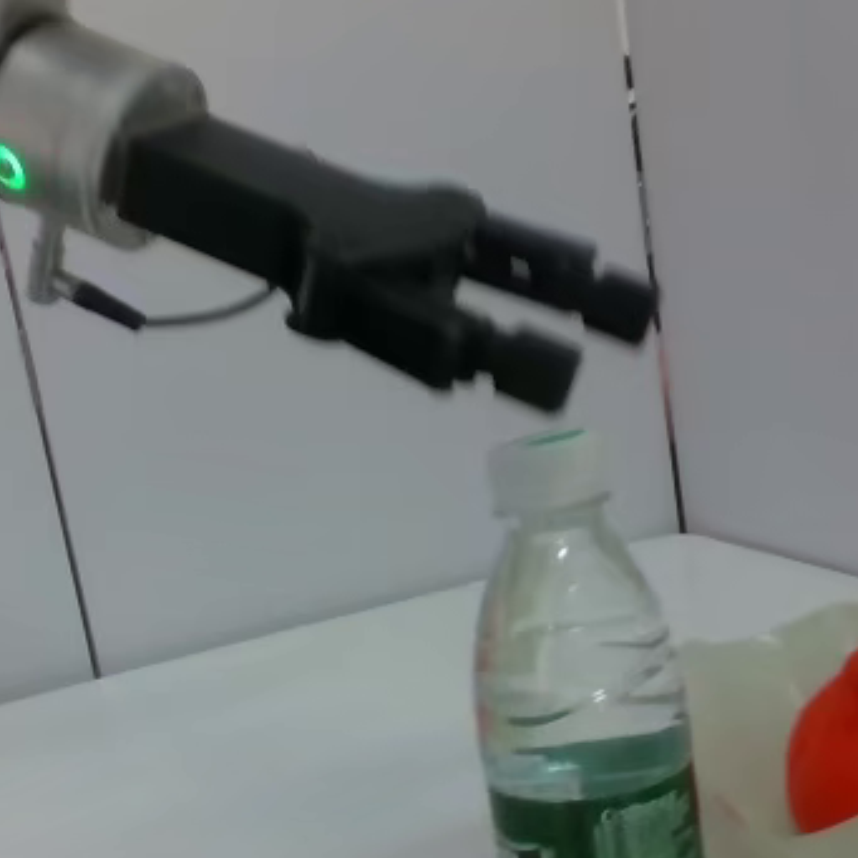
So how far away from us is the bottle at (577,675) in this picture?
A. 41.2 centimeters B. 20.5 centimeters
A

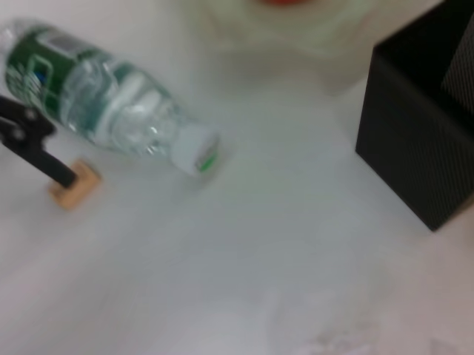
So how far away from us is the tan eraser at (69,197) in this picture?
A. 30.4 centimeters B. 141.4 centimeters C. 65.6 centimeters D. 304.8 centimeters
A

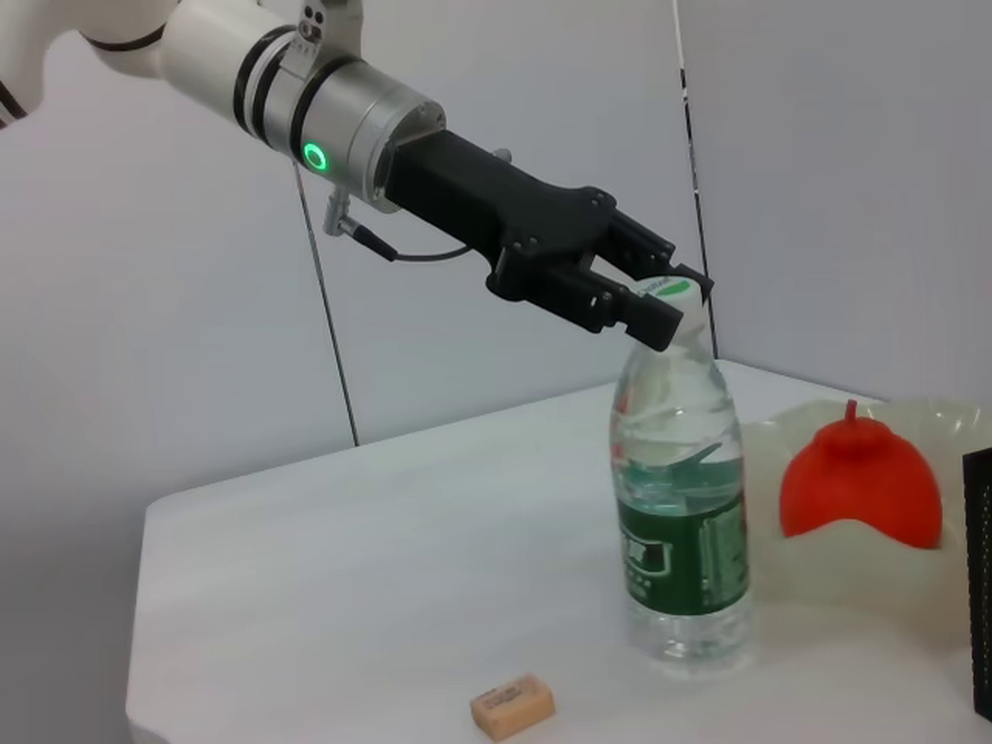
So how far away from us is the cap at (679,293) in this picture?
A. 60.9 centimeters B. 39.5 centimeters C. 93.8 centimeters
B

